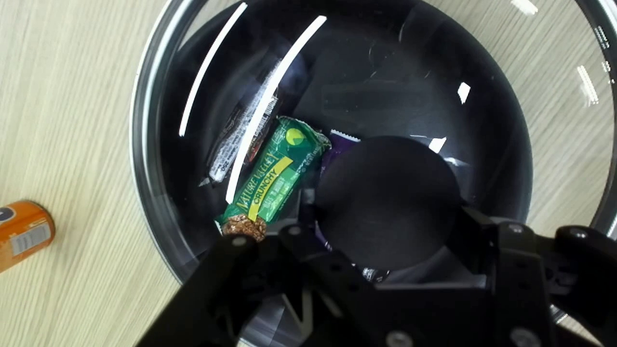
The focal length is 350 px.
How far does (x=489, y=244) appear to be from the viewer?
124 mm

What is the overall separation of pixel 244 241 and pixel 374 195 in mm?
56

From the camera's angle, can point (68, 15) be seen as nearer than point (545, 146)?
No

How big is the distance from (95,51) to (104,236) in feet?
0.607

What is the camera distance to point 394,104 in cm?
28.5

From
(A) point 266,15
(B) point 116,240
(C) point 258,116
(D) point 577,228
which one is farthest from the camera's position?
(B) point 116,240

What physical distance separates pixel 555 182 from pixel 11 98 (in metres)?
0.498

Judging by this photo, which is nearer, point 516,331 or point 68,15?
point 516,331

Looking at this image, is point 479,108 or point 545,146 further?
point 545,146

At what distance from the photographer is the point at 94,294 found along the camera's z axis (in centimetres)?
39.2

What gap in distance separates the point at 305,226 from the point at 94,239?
339 mm

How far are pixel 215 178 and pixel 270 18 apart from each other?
13.2cm

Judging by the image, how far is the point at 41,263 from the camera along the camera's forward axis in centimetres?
39.1

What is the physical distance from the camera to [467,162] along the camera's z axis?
10.91 inches

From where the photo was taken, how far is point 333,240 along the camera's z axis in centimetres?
14.5

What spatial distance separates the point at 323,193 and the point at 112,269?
335 mm

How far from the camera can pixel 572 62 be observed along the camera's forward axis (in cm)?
26.2

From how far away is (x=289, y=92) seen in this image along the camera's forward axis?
0.950 ft

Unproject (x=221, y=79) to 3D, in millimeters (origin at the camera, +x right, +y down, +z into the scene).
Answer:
(-71, -71, 279)

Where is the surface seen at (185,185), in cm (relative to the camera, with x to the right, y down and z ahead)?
(-11.0, 1.4, 30.8)

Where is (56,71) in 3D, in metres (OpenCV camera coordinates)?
(-0.237, -0.091, 0.326)

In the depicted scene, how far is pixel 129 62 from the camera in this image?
31.4 cm

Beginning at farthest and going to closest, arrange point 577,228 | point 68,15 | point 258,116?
point 68,15, point 258,116, point 577,228
